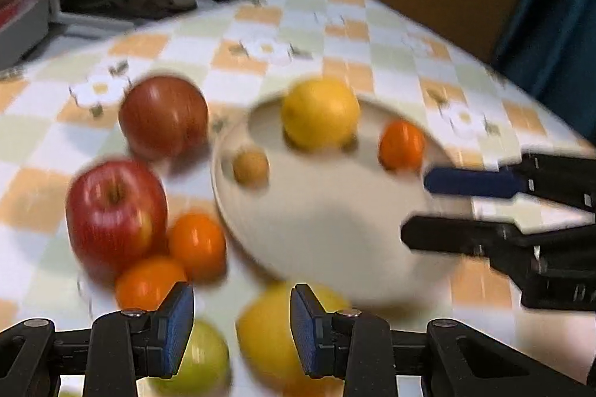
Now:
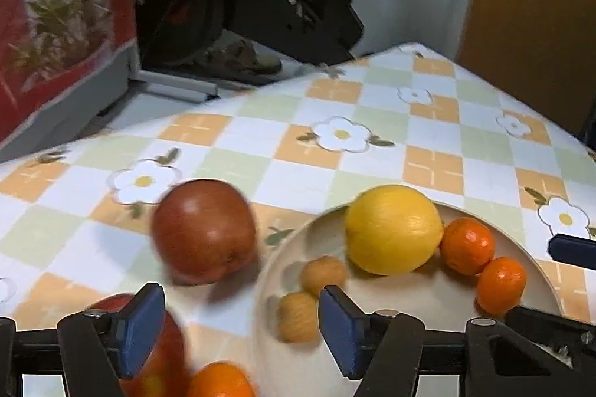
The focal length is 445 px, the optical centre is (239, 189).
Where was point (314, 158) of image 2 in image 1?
[245, 67]
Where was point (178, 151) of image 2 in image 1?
[126, 64]
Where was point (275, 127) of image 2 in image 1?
[210, 43]
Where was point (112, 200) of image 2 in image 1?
[75, 103]
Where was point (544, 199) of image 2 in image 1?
[445, 101]
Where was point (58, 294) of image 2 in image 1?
[37, 182]
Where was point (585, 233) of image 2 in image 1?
[483, 130]
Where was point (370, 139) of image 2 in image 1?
[292, 53]
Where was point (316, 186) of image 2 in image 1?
[248, 88]
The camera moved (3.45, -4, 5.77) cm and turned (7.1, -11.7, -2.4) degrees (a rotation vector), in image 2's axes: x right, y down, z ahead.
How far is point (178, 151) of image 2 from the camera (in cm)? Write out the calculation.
In image 1: (126, 64)
Lens distortion: too large to triangulate
Depth by eye ~ 38.1 cm
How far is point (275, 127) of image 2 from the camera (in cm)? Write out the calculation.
In image 1: (210, 43)
Lens distortion: too large to triangulate
Depth by eye ~ 40.5 cm
